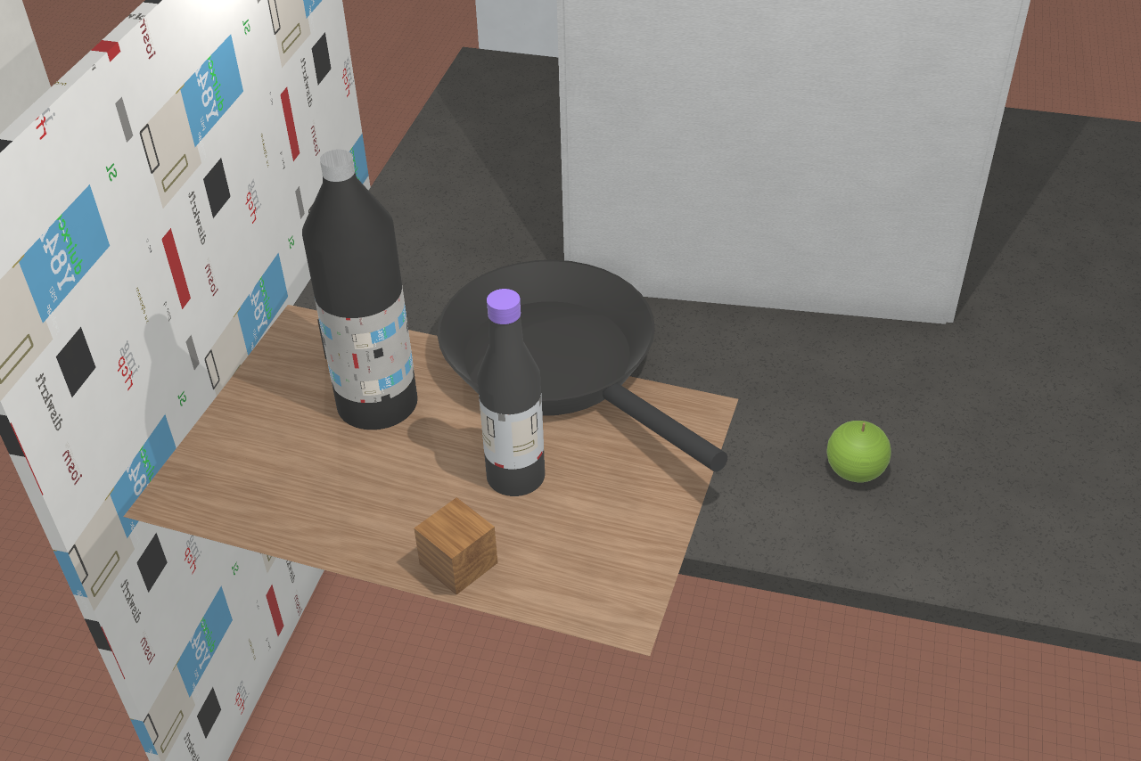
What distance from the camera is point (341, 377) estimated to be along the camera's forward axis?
4.324 ft

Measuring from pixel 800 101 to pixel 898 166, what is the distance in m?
0.129

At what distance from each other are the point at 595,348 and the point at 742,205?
22.8 centimetres

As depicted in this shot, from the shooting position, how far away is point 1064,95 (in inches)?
135.67

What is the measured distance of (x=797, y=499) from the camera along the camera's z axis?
1.276 meters

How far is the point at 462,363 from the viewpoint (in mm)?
1420

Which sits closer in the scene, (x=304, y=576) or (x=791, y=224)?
(x=791, y=224)

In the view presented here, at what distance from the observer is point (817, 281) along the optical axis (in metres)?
1.458

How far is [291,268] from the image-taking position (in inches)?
77.15

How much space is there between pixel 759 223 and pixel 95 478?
32.84 inches

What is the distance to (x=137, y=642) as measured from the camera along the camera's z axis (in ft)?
5.515

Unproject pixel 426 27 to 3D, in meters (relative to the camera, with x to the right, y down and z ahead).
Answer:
(-0.428, -1.052, 3.803)

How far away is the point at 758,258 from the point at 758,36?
0.900 feet

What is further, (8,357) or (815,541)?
(8,357)

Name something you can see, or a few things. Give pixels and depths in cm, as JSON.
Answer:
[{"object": "bottle", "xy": [510, 402], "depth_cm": 119.7}, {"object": "block", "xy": [456, 545], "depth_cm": 117.2}]

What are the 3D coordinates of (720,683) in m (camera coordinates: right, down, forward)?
(0.248, 0.499, 2.107)

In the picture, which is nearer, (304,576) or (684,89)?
(684,89)

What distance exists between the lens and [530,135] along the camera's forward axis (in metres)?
1.784
